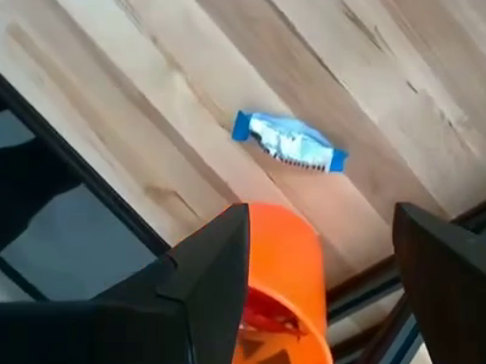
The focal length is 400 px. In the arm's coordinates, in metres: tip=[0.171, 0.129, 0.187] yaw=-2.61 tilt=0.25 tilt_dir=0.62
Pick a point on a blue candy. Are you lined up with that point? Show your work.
Blue candy: at (290, 142)
Going straight down, the gripper lands at: (371, 79)
Gap right in the image ≈ -0.056 m
Gap up in the image ≈ -0.048 m
Image right, in the arm's axes = (cos(yaw), sin(yaw)) = (cos(-2.61), sin(-2.61)) = (-0.862, -0.507)
Image up, in the arm's axes = (-sin(yaw), cos(yaw)) = (0.507, -0.862)
Move = gap right × image right + gap up × image up = -0.056 × (-0.862, -0.507) + (-0.048) × (0.507, -0.862) = (0.024, 0.070) m
Target = tip + move = (0.171, 0.129) + (0.024, 0.070) = (0.195, 0.199) m
Length of the move = √(0.024² + 0.070²) = 0.074 m
Lined up (within 0.02 m)? 0.074 ≥ 0.02, so no
